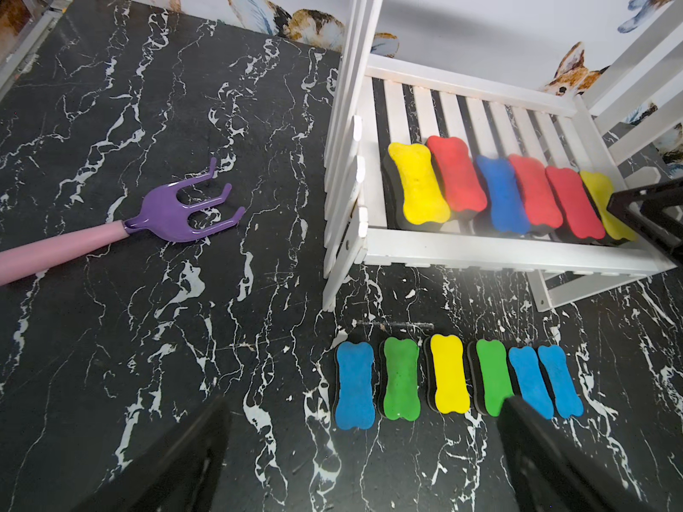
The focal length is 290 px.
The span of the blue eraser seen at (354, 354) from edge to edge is 0.03 m.
